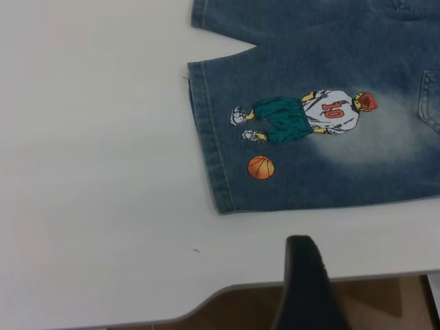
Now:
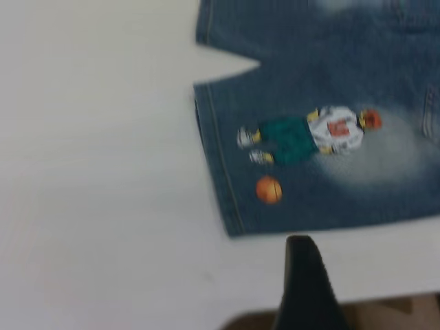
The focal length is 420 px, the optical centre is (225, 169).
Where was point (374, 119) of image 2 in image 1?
[369, 102]
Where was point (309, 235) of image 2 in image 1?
[301, 213]
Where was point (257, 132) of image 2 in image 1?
[251, 111]
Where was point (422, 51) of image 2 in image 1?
[418, 38]
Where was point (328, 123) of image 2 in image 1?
[323, 105]
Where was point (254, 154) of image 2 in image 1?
[247, 132]
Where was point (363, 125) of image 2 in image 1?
[358, 107]
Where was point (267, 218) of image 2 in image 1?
[258, 196]
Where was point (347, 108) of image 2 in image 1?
[342, 91]
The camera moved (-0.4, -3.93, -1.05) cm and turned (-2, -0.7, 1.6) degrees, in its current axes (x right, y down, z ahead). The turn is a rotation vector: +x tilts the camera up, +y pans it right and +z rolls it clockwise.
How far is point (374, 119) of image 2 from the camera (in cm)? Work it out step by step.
Match in image 1: (369, 102)
Lens distortion: small
Corrected for the turn = (369, 102) rotated by (2, 0.7, -1.6) degrees = (374, 82)
Parallax in y = 82 - 119 = -37 px
Pixels from centre = 82 - 169 = -87 px
Depth = (focal length × move down - pixels from centre × move ahead) / parallax = (420 × (-3.93) - (-87) × (-1.05)) / (-37) = (-1650.6 - 91.35) / (-37) = -1741.95 / (-37) = 47.1 cm
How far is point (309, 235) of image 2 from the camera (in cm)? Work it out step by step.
Match in image 1: (301, 213)
Lens distortion: small
Corrected for the turn = (301, 213) rotated by (2, 0.7, -1.6) degrees = (307, 196)
Parallax in y = 196 - 235 = -39 px
Pixels from centre = 196 - 169 = 27 px
Depth = (focal length × move down - pixels from centre × move ahead) / parallax = (420 × (-3.93) - 27 × (-1.05)) / (-39) = (-1650.6 - (-28.35)) / (-39) = -1622.25 / (-39) = 41.6 cm
